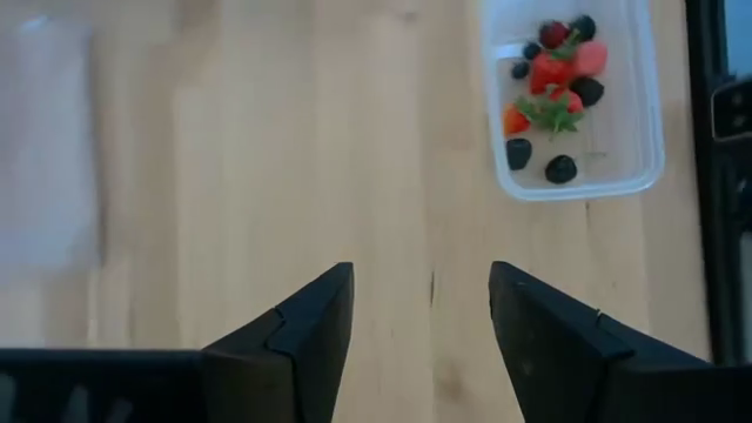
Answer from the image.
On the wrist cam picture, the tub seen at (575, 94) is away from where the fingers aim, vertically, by 4.2 cm up.
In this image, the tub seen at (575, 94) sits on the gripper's right.
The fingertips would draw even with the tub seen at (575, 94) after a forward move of 24.2 cm.
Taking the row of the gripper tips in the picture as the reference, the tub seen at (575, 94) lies above it.
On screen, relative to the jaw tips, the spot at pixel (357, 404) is lower.
